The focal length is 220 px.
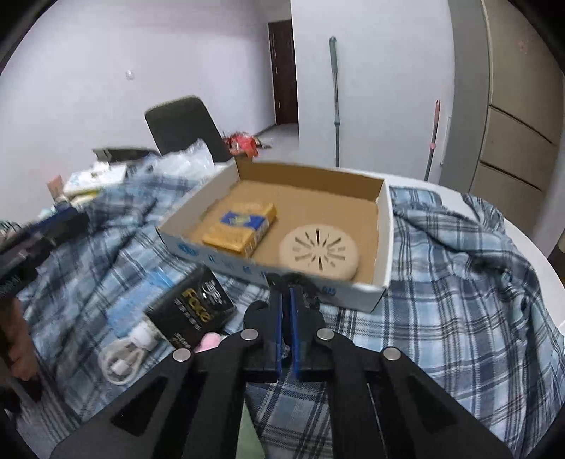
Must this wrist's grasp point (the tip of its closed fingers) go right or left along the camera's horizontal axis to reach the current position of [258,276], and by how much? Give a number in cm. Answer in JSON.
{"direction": "left", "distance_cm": 2.1}

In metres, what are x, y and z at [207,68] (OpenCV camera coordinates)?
(-0.843, -1.910, 1.821)

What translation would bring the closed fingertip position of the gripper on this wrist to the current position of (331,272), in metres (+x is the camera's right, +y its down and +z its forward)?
(0.043, -0.004, 0.059)

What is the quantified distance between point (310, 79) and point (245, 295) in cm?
129.2

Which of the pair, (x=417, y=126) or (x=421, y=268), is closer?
(x=421, y=268)

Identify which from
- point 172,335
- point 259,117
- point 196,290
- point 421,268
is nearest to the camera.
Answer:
point 172,335

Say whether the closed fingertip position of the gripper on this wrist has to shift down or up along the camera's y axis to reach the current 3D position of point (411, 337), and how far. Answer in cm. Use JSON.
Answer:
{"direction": "down", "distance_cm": 5.0}

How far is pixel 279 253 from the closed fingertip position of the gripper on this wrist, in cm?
8.4

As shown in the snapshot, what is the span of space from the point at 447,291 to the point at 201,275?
0.750 feet

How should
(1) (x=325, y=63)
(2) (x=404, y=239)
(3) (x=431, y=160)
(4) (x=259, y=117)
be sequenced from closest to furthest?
(2) (x=404, y=239)
(3) (x=431, y=160)
(1) (x=325, y=63)
(4) (x=259, y=117)

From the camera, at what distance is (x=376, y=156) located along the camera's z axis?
3.872 feet

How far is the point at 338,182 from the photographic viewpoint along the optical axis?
0.297m

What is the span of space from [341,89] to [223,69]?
1.962m

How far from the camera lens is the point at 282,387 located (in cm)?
13.0

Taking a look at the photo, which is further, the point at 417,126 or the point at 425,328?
the point at 417,126

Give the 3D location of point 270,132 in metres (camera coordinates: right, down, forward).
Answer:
(-0.191, -1.779, 3.444)

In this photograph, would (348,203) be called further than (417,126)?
No

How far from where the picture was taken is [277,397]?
124 millimetres

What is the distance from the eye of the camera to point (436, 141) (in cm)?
95.7

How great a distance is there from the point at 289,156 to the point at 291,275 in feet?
8.342

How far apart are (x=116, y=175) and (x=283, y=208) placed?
410 millimetres

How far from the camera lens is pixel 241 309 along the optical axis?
7.23 inches

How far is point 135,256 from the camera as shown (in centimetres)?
23.8

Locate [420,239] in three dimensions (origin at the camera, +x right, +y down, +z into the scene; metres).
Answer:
(0.174, 0.005, 0.233)

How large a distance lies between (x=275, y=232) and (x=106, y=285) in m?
0.219

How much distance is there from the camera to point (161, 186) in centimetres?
30.3

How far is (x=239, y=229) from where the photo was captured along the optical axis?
236mm
